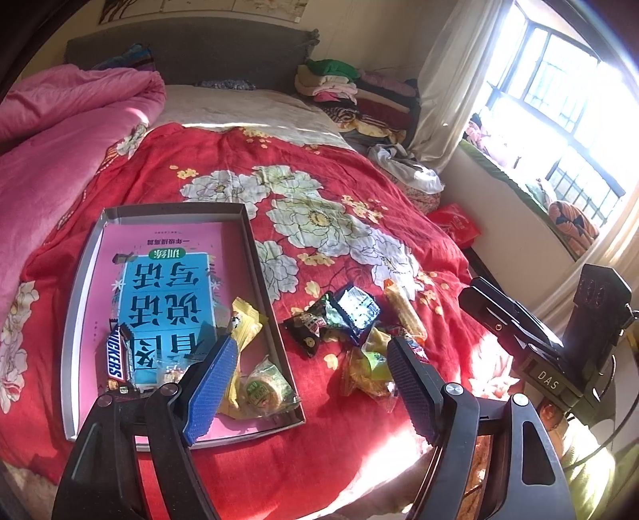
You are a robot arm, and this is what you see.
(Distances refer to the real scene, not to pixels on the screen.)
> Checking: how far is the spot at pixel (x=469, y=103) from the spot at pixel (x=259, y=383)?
It's about 1.959 meters.
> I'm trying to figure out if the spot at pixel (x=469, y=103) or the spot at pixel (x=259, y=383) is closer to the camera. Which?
The spot at pixel (x=259, y=383).
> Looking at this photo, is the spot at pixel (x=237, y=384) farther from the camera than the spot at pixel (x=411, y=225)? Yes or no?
No
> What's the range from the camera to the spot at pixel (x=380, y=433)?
Roughly 0.217 meters from the viewpoint.
